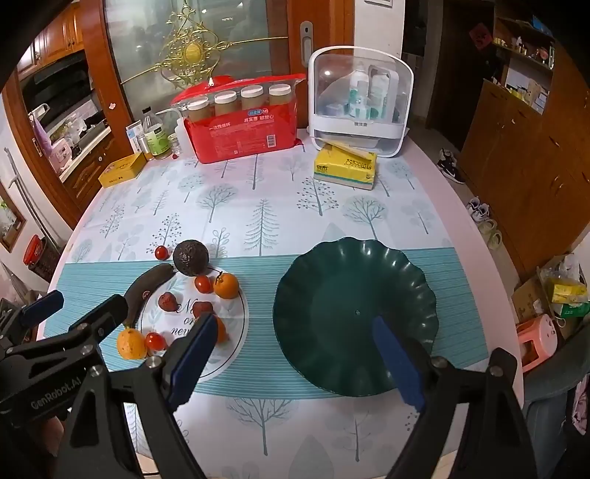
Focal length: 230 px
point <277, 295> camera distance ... 12.1 inches
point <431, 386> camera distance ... 2.5 inches
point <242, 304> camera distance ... 13.0 inches
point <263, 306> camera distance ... 12.9 inches
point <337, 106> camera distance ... 18.2 inches
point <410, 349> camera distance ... 3.2 inches
